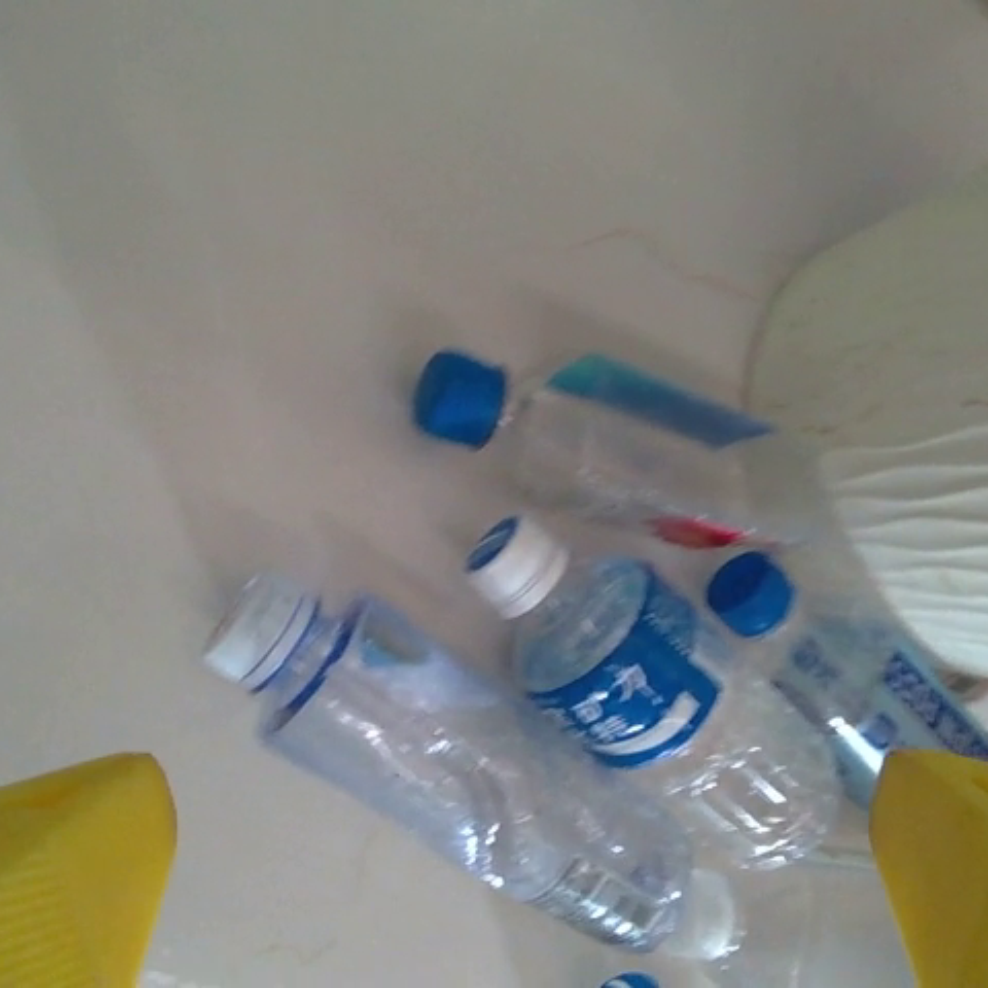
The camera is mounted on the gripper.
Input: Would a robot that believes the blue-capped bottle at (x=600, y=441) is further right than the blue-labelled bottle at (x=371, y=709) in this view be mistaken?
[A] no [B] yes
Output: A
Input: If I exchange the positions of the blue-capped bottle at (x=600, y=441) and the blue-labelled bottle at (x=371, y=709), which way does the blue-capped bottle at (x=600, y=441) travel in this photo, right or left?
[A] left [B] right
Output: A
